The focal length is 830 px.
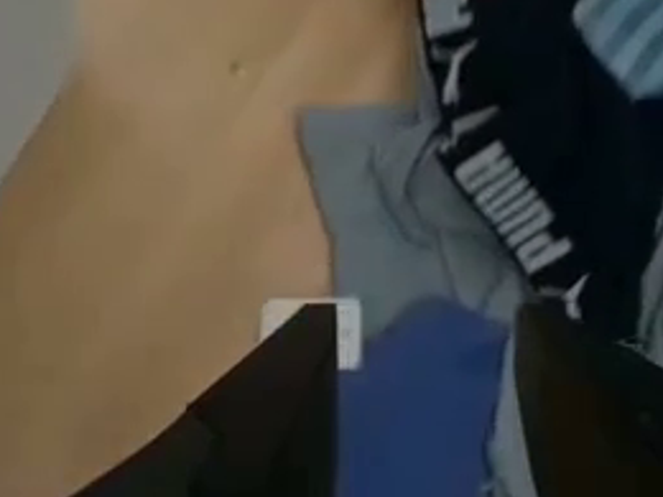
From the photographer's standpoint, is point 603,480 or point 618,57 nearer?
point 603,480

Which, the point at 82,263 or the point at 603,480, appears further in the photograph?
the point at 82,263

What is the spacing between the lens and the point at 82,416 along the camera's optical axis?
0.399 meters

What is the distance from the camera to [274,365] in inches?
3.36

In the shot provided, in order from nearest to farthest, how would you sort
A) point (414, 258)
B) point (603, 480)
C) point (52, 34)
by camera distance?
point (603, 480) < point (52, 34) < point (414, 258)

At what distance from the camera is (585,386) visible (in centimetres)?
8.2

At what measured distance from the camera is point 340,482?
0.407 meters

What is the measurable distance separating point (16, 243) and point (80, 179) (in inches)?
1.71

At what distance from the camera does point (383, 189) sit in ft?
1.446

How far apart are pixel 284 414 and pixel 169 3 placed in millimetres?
406

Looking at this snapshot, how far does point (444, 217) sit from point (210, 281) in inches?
5.01

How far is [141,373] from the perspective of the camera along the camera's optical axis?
1.334ft

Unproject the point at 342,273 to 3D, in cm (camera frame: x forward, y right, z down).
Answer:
(43.0, 0.6, 1.3)

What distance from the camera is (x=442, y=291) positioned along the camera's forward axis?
1.436ft

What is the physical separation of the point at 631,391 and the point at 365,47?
40.2 cm

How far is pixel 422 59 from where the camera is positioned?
1.508ft

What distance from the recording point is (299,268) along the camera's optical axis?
430 mm

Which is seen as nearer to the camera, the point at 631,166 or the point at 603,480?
the point at 603,480

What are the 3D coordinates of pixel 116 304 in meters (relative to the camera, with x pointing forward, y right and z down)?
(0.410, -0.105, 0.027)

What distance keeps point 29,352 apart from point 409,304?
188 mm

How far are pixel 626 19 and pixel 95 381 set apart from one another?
0.313m

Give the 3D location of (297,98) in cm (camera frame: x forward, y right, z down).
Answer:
(44.6, -1.9, -8.2)

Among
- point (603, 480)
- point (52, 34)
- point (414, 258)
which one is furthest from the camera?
point (414, 258)
